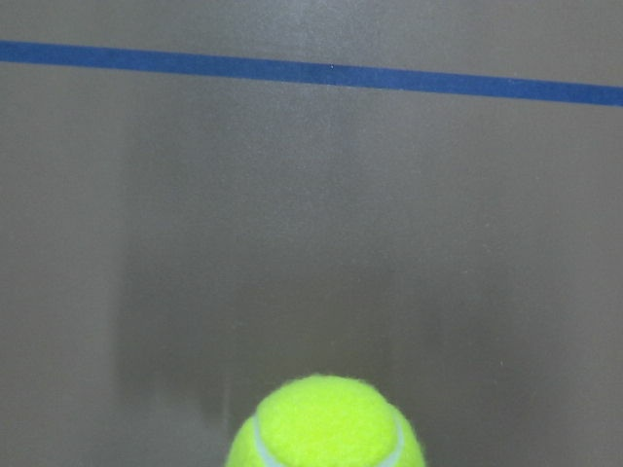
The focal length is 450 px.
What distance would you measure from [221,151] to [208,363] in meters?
0.10

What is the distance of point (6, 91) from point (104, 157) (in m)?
0.06

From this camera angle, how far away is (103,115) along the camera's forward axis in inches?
8.11

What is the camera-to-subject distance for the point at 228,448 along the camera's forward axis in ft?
0.63

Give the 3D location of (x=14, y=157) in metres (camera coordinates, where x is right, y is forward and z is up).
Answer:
(-0.134, 0.201, 0.034)

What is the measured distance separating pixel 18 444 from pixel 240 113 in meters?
0.17

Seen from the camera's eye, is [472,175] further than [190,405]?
Yes

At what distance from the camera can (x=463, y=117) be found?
0.711ft

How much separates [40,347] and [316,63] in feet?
0.58

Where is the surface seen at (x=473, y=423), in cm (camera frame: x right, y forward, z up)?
(7.2, 20.0, -8.6)

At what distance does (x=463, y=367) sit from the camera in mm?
203

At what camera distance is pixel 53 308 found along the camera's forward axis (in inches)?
7.66

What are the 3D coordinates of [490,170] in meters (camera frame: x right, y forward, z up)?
(0.085, 0.215, 0.029)

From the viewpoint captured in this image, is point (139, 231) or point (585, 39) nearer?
point (139, 231)

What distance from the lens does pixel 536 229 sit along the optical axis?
21.3 centimetres

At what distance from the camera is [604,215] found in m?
0.22

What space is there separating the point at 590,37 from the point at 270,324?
0.701ft

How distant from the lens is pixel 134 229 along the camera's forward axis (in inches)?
7.91

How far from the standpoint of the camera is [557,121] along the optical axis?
220 millimetres
